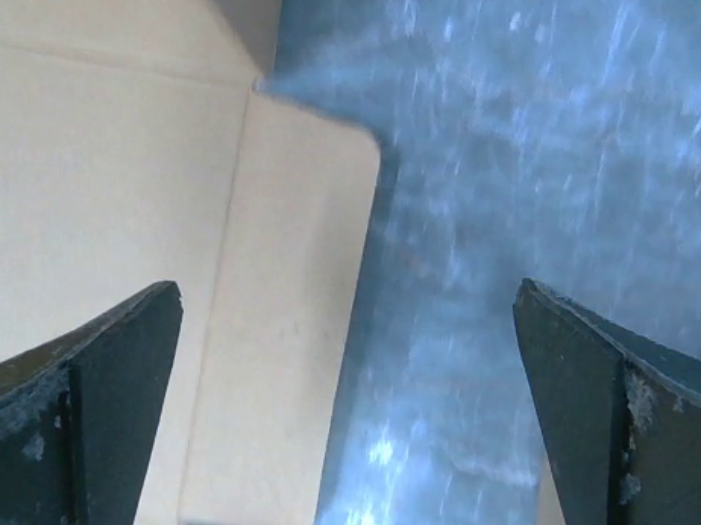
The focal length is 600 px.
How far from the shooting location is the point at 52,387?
3.46 inches

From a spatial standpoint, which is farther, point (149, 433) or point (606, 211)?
point (606, 211)

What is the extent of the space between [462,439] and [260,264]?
0.345 feet

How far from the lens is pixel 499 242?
0.745 feet

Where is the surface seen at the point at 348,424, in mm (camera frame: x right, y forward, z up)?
(-1, 241, -64)

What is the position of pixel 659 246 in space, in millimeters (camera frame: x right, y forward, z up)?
(117, 223, 6)

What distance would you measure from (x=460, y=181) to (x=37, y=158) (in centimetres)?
16.9

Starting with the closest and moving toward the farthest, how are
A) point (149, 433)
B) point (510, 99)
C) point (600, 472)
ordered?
point (600, 472), point (149, 433), point (510, 99)

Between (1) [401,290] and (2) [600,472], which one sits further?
(1) [401,290]

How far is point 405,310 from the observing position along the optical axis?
23.3 centimetres

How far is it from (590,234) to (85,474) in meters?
0.190

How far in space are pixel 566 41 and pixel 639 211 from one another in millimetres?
70

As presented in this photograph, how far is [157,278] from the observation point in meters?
0.238

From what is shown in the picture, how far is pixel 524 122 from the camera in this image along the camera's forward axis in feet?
0.724

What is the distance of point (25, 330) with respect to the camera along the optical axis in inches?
9.64

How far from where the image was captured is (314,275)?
0.234 metres

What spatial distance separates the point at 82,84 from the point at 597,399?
21.7 centimetres

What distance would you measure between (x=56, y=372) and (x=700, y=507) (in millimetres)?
91

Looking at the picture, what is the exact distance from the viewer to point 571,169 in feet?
0.727

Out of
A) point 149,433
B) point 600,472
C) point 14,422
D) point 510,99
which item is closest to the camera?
point 14,422

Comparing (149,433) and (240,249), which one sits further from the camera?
(240,249)

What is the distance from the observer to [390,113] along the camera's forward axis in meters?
0.224

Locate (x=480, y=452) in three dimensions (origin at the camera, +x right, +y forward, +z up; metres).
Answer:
(0.051, 0.238, -0.075)
